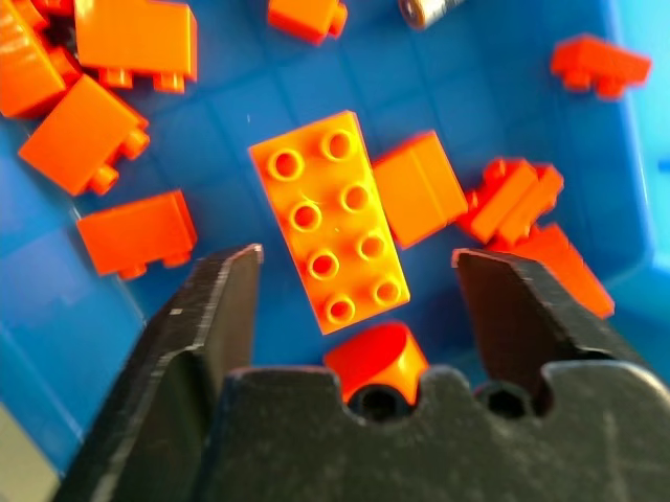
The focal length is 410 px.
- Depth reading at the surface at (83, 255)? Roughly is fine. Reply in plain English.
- The surface at (83, 255) is at a depth of 136mm.
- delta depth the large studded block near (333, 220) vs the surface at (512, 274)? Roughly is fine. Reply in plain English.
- How much farther the large studded block near (333, 220) is than the surface at (512, 274) from the camera: 30mm.
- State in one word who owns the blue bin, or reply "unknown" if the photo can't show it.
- Unknown
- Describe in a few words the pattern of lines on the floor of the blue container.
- A grid of crossing lines
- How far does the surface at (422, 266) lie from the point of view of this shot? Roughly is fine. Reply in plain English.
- The camera is separated from the surface at (422, 266) by 174mm.
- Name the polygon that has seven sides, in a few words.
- A heptagon
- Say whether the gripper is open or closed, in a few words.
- It is open
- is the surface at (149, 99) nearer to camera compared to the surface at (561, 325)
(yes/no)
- no
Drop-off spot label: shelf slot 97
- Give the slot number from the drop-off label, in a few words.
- Slot 97
